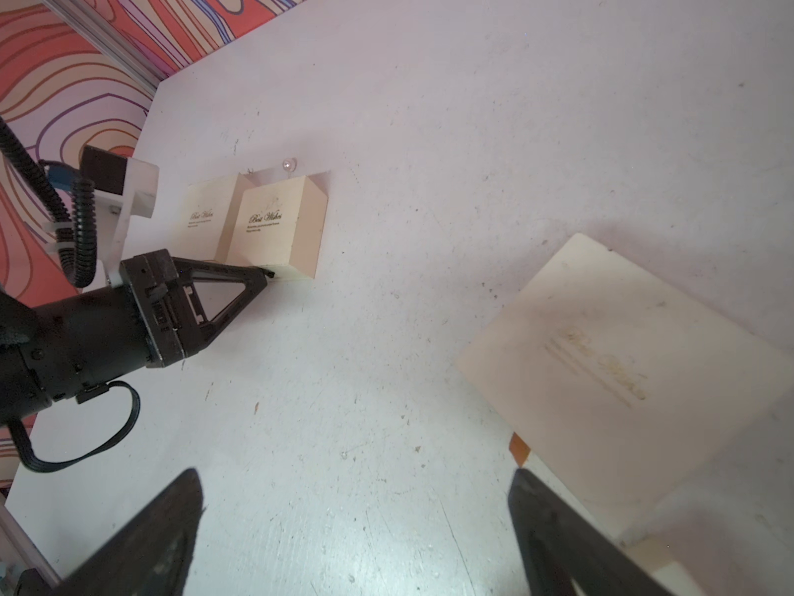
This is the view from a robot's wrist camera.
Q1. Forward gap along the approach axis between gripper tips and the box located at x=279, y=226?
A. 8 cm
B. 14 cm
C. 23 cm
D. 5 cm
A1. C. 23 cm

Q2. The box located at x=279, y=226 left of the gripper?
A. No
B. Yes
A2. B. Yes

